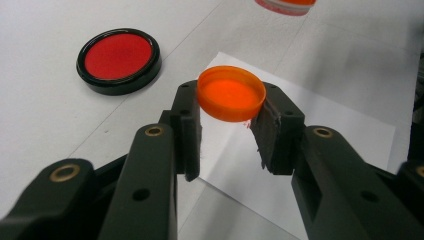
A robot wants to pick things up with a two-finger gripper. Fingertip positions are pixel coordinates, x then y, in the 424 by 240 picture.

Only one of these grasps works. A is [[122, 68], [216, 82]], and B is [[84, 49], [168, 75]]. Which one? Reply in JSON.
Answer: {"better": "B", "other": "finger_hits_object"}

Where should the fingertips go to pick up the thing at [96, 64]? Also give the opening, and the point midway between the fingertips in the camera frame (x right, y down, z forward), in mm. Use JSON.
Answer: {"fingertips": [[70, 83], [169, 46]], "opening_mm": 90, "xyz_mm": [-78, -49, 190]}

